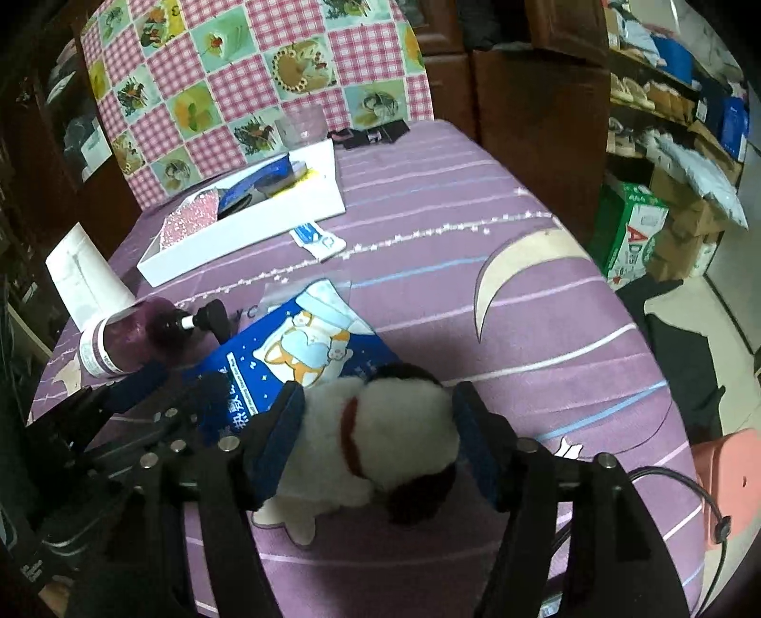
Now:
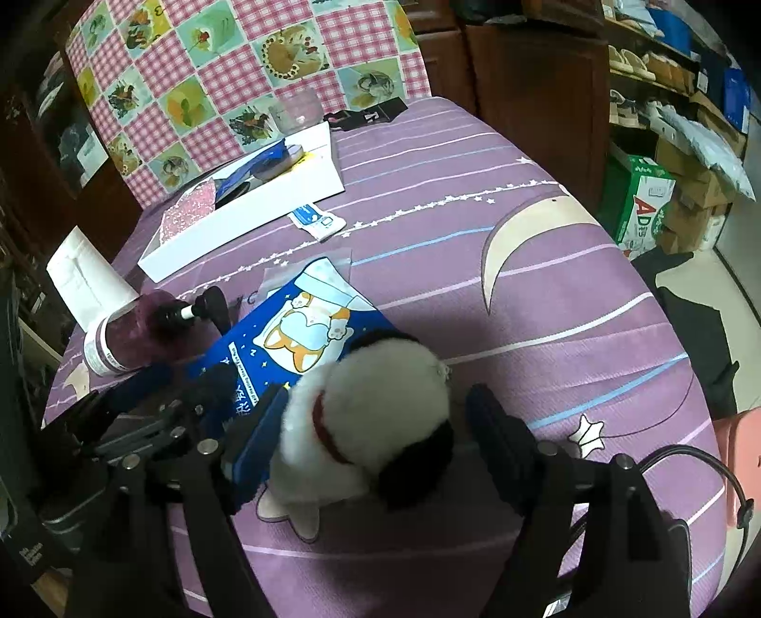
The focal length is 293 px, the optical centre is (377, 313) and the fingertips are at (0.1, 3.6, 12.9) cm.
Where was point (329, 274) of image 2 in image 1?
[331, 296]
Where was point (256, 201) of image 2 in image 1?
[258, 215]
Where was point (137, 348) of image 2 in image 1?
[134, 353]
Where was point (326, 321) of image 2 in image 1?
[327, 341]
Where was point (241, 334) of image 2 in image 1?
[241, 346]
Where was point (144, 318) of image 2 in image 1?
[144, 324]
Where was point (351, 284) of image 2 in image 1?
[351, 307]
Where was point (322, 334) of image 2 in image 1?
[323, 353]
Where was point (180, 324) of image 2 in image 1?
[180, 333]
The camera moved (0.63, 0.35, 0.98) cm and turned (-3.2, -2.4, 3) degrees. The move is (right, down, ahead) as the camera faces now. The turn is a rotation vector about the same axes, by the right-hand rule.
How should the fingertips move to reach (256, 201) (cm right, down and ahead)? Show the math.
Same point in image 1: (258, 215)
Lens distortion: too large to triangulate
Depth by eye ≈ 25.8 cm
Right of the camera ≈ -12.0 cm
Down from the camera ≈ -11.2 cm
From the fingertips = (right, down, depth) − fingertips = (-12.0, -11.2, 25.8) − (0.1, 3.6, 12.9) = (-12.1, -14.8, 12.9) cm
Between the fingers? no
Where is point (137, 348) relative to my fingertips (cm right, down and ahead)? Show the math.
Same point in image 1: (134, 353)
Lens distortion: too large to triangulate
Depth by eye ≈ 16.8 cm
Right of the camera ≈ -18.5 cm
Down from the camera ≈ 2.7 cm
From the fingertips = (right, down, depth) − fingertips = (-18.5, 2.7, 16.8) − (0.1, 3.6, 12.9) = (-18.6, -0.9, 3.9) cm
Between the fingers? no
